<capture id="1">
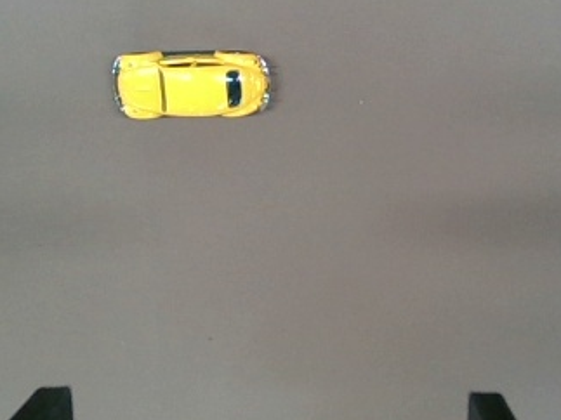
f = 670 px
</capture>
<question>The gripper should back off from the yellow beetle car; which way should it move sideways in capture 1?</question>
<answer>right</answer>
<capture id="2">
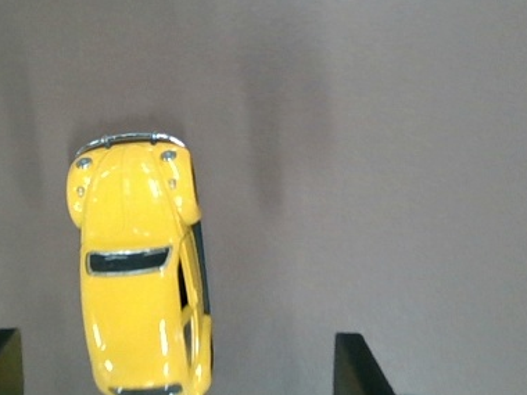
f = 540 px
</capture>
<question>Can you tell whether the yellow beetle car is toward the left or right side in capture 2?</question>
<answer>left</answer>
